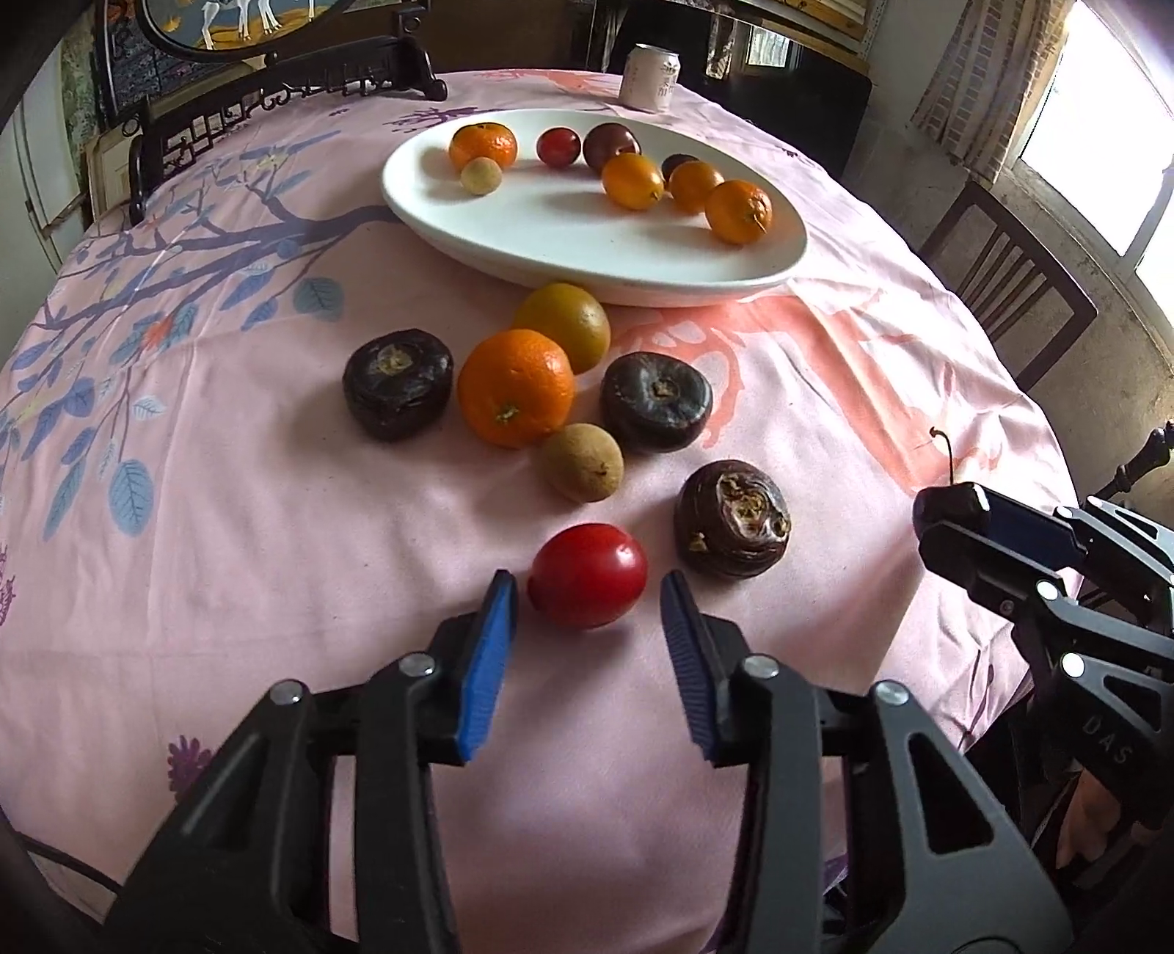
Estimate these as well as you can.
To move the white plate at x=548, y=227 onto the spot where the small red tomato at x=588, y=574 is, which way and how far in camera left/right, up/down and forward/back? Right by 2.1 cm / down by 15.7 cm / back by 11.1 cm
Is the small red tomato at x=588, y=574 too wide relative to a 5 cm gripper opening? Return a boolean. False
